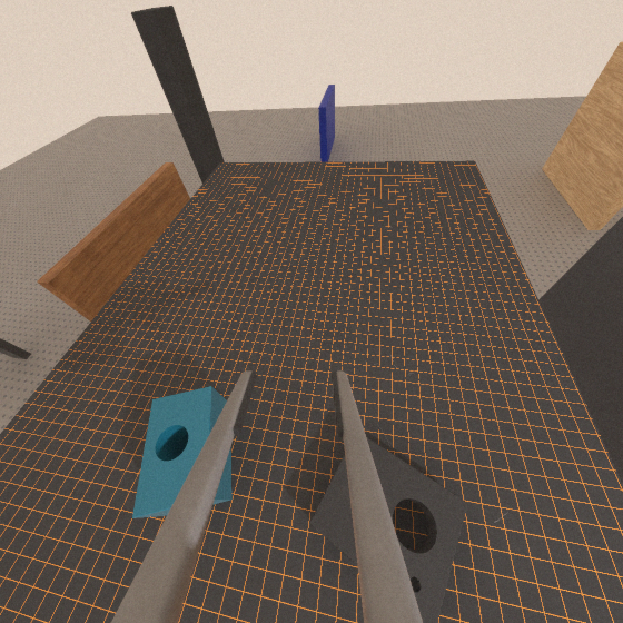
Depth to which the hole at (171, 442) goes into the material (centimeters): 4
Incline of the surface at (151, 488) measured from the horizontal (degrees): 0
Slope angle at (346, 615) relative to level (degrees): 0
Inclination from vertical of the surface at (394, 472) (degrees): 90
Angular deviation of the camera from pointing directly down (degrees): 37
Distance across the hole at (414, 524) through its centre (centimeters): 3
